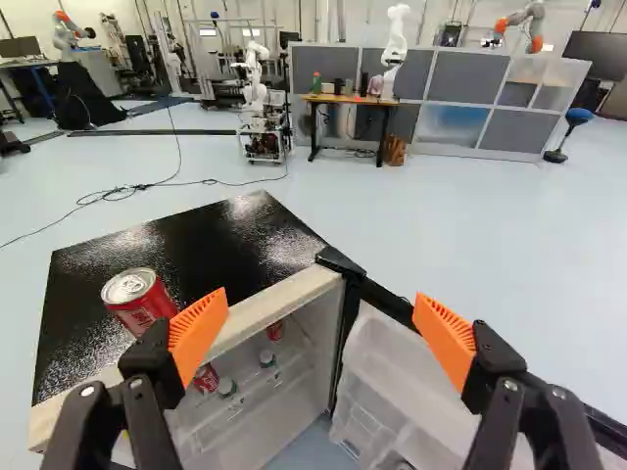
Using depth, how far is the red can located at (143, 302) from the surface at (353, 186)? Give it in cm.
I'd say 244.3 centimetres.
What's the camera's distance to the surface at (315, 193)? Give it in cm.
That's 238.7 centimetres.
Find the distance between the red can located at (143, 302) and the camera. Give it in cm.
Depth: 26.6 centimetres.
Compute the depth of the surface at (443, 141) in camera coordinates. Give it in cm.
Close to 331.5 centimetres.
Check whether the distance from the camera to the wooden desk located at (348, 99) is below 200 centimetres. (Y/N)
N
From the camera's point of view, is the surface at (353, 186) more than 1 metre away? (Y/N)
Y
